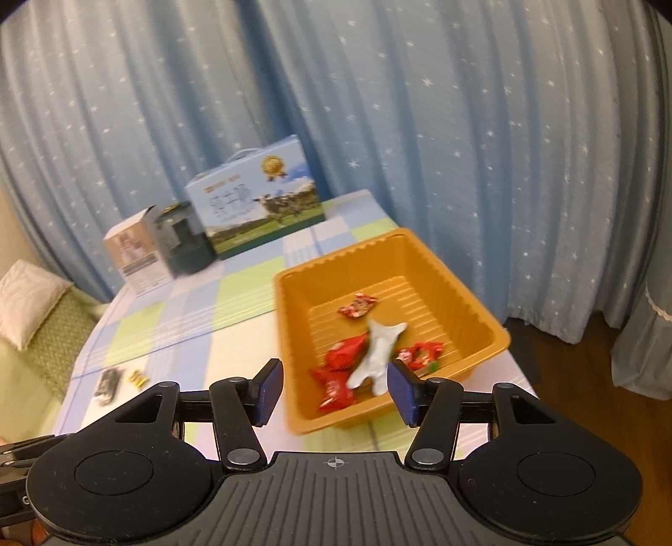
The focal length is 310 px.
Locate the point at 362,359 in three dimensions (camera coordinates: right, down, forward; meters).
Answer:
(0.034, 0.080, 0.365)

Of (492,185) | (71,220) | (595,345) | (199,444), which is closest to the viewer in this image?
(199,444)

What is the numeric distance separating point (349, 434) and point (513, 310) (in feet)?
3.75

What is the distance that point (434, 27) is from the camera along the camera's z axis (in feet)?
1.82

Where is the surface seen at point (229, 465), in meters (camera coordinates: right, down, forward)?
(-0.021, 0.035, 0.055)

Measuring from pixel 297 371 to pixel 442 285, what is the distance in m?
0.20

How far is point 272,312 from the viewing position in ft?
1.69

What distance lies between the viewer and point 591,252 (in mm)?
787

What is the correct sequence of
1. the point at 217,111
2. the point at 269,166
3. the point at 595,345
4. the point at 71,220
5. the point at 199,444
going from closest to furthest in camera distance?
the point at 199,444, the point at 269,166, the point at 217,111, the point at 595,345, the point at 71,220

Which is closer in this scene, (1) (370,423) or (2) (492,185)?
(1) (370,423)

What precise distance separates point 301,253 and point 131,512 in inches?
24.32

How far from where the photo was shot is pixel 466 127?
0.72 metres

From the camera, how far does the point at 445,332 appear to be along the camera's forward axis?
37.5 cm

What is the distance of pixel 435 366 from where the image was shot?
32.7cm

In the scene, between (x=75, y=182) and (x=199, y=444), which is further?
(x=75, y=182)

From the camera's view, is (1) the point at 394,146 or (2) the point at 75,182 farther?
(2) the point at 75,182

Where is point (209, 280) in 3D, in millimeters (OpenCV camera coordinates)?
(-278, -22, 674)

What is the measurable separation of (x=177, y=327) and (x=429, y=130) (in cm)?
77.8

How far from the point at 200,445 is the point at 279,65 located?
879 mm

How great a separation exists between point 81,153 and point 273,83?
32.74 inches

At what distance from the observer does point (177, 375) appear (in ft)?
1.49

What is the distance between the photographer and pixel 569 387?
92.2cm

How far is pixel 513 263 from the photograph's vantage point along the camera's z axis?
1046 mm
